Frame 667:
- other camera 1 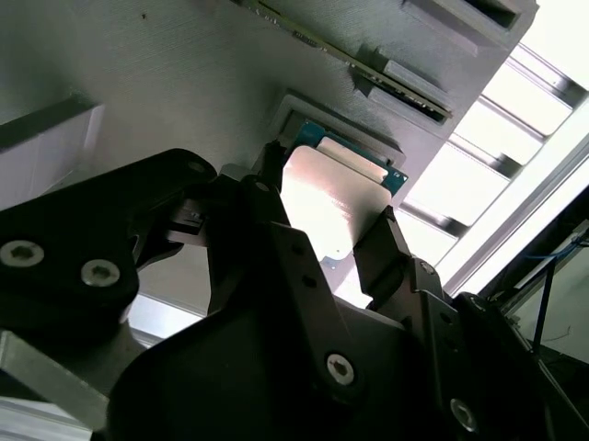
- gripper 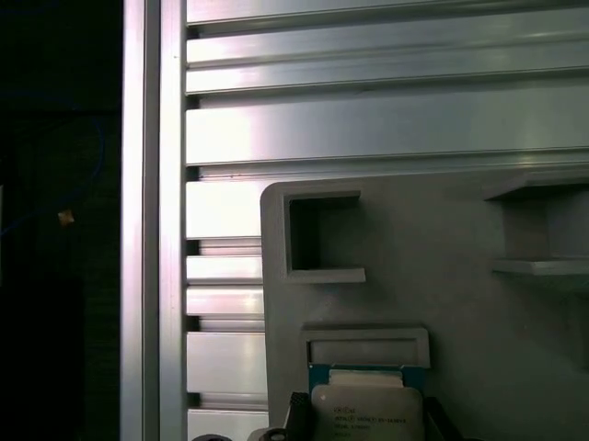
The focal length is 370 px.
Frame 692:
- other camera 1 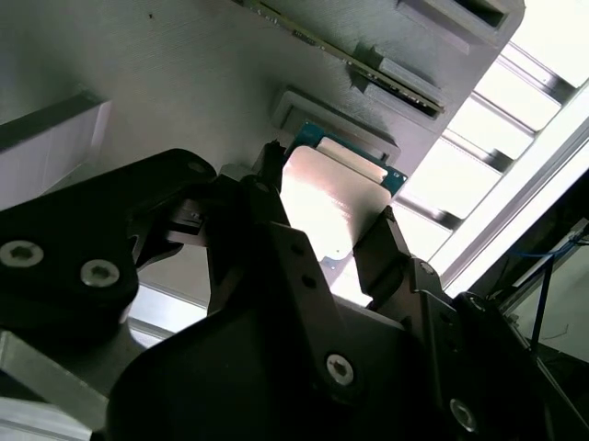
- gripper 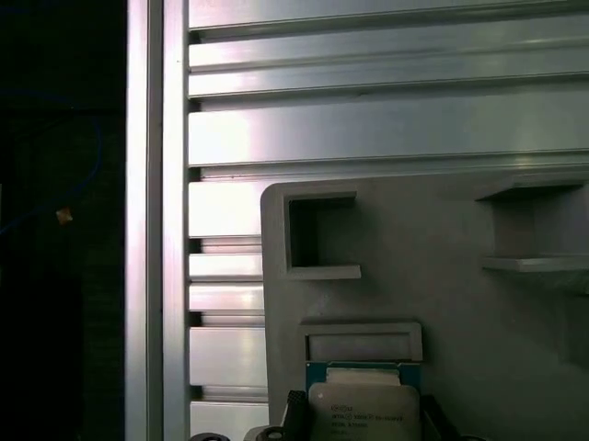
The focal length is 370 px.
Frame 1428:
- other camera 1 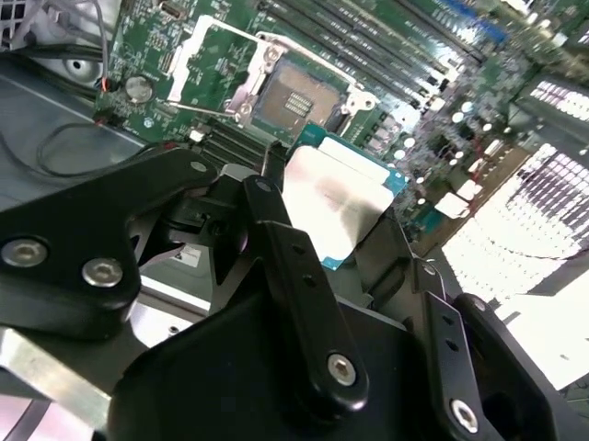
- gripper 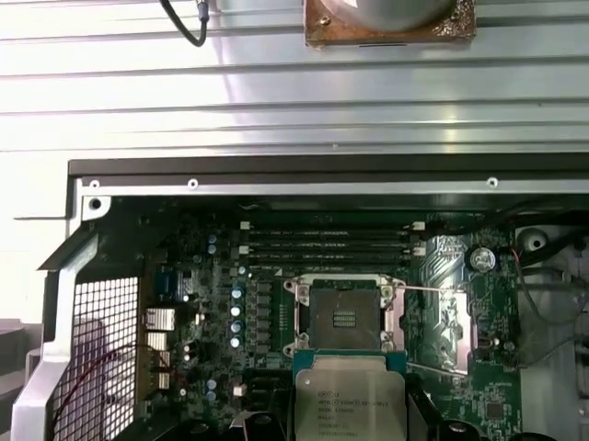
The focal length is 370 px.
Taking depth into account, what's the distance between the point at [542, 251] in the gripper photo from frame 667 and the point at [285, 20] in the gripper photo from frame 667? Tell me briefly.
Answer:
approx 17.4cm
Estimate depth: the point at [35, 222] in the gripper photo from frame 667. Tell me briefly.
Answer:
105.4cm.
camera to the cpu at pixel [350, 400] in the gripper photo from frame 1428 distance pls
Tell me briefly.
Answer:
14.0cm from the camera.
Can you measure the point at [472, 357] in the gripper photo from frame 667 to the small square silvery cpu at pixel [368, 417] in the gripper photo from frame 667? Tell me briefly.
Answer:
Roughly 7.3cm in a straight line.
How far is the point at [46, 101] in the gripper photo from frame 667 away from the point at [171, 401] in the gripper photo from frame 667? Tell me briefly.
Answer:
Around 122.6cm, point to point.
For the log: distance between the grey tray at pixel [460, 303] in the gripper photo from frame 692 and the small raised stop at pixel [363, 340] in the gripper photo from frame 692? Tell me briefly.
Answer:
It comes to 5.4cm.
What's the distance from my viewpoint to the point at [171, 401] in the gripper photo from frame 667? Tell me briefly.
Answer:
Close to 18.9cm.
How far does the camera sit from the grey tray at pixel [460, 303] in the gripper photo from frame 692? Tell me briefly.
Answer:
18.9cm or so.
